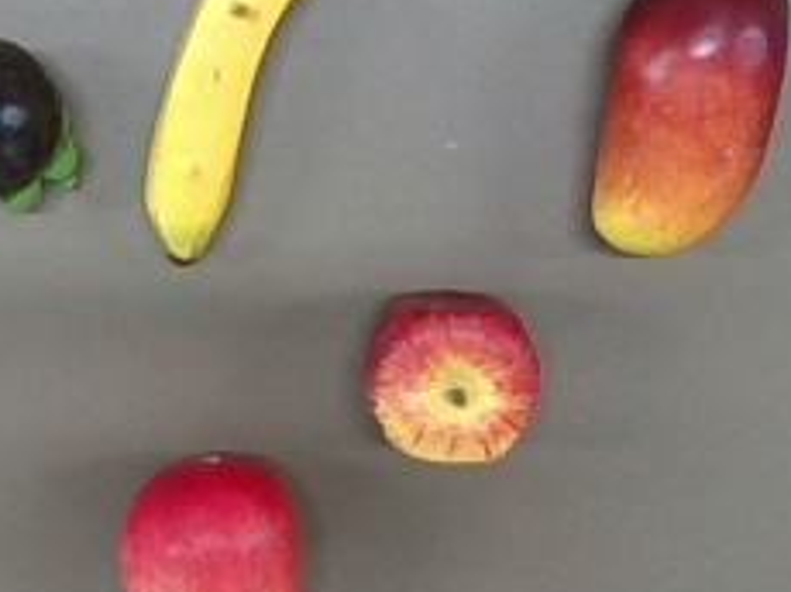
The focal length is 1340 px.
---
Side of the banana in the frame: left.
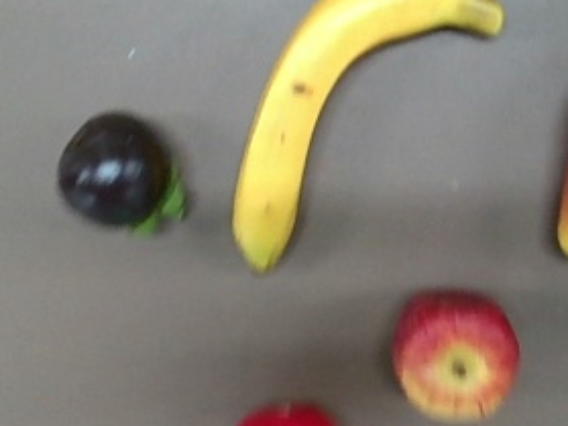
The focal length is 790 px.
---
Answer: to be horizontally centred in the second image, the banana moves left.
